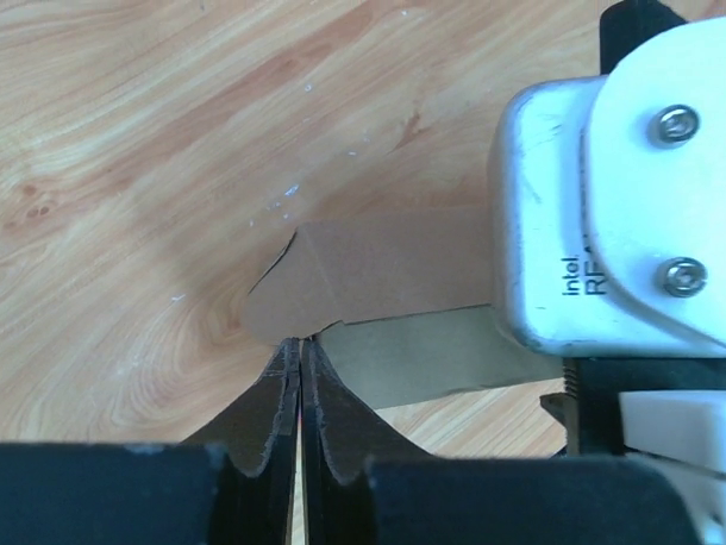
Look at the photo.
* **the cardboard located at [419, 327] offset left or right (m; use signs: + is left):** -0.04
